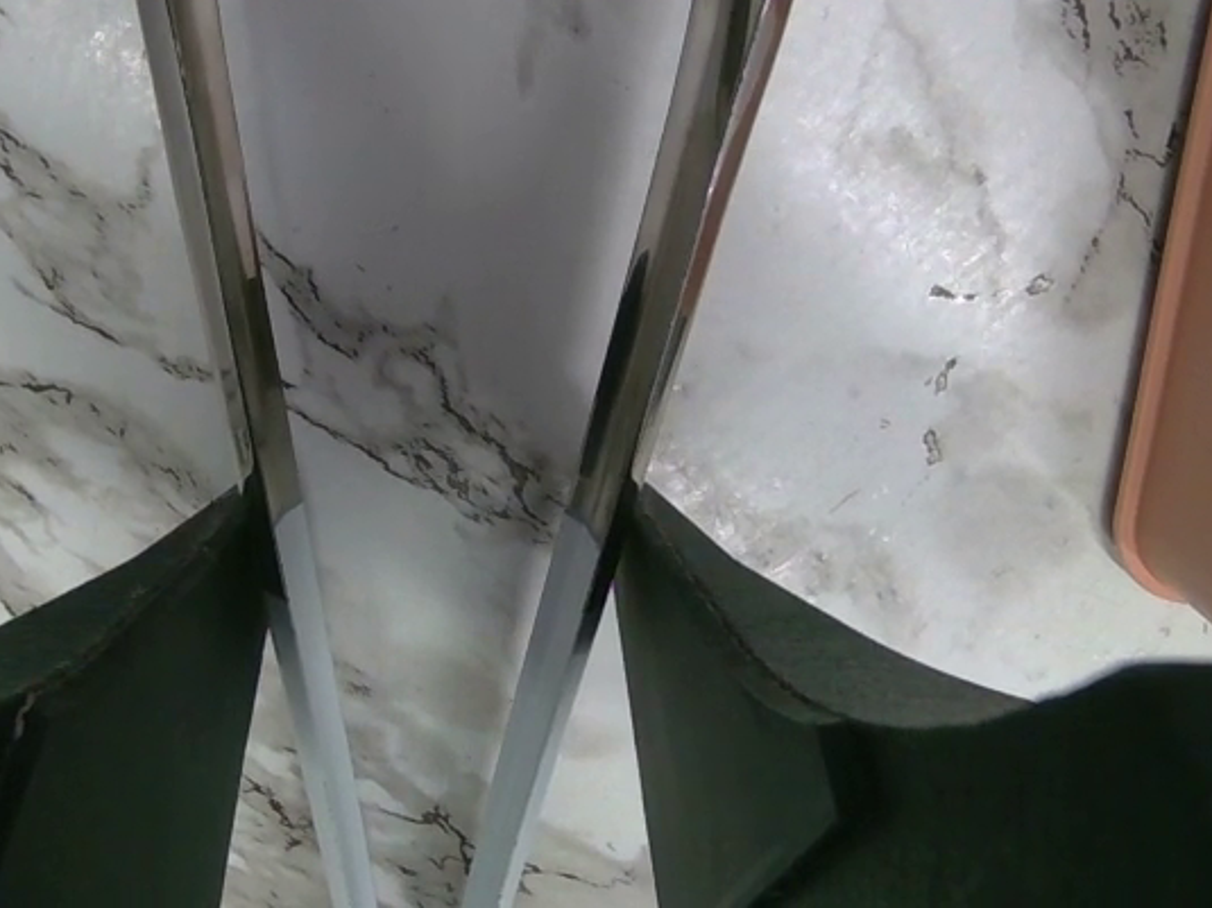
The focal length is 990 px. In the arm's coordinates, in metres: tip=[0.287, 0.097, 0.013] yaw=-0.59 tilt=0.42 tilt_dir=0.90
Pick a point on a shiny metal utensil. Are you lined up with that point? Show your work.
Shiny metal utensil: at (703, 150)
Spot straight below the gripper: (442, 490)
Gap right in the image ≈ 0.035 m
Gap up in the image ≈ 0.052 m
Image right, in the arm's axes = (cos(yaw), sin(yaw)) = (cos(-0.59), sin(-0.59)) = (0.831, -0.556)
Image up, in the arm's axes = (-sin(yaw), cos(yaw)) = (0.556, 0.831)
Move = gap right × image right + gap up × image up = 0.035 × (0.831, -0.556) + 0.052 × (0.556, 0.831) = (0.058, 0.024) m
New position = tip + move = (0.287, 0.097) + (0.058, 0.024) = (0.345, 0.121) m
Distance to move = √(0.058² + 0.024²) = 0.063 m
Lined up (within 0.02 m)? 0.063 ≥ 0.02, so no
